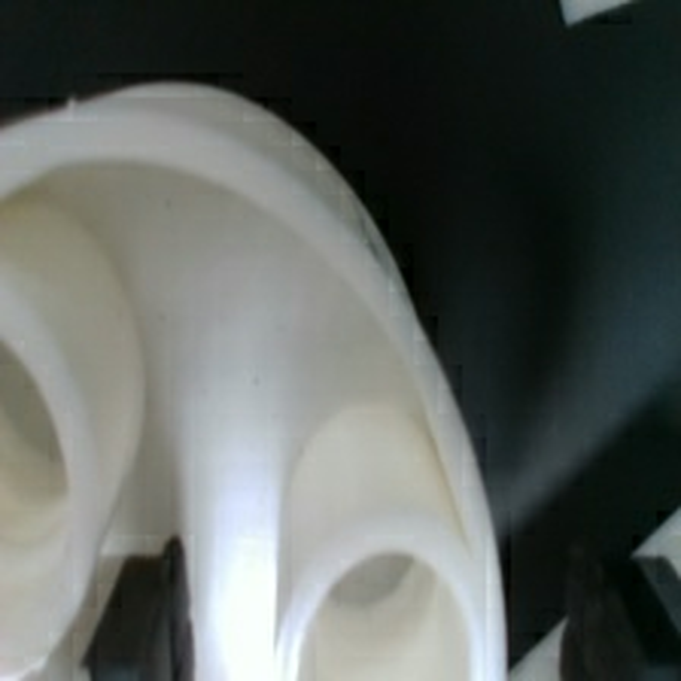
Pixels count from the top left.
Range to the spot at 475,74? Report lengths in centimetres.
8.6
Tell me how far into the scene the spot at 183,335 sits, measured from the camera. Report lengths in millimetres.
74
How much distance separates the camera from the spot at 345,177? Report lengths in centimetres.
8.6
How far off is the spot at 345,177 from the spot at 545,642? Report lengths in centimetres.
7.3
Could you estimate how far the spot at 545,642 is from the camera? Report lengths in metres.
0.107
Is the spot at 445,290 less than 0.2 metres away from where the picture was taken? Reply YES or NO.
YES
